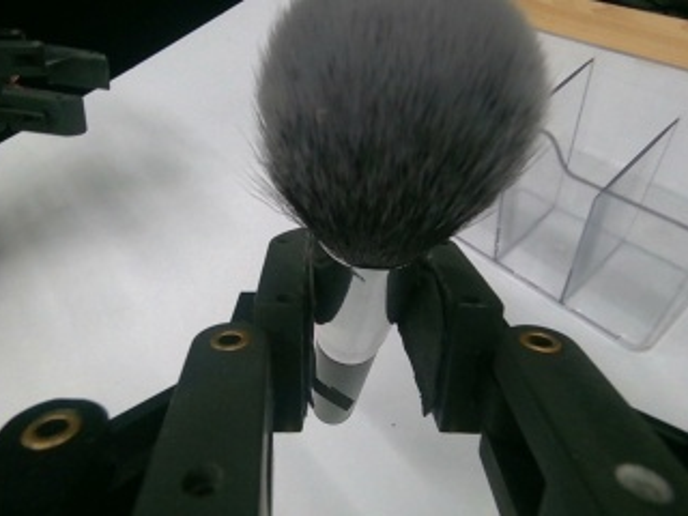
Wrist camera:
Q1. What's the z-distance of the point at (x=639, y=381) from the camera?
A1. Roughly 21.9 cm.

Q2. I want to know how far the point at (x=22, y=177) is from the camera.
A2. Roughly 40.7 cm.

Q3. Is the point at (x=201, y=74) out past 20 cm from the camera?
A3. Yes.

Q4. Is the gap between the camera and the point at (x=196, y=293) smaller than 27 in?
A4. Yes.

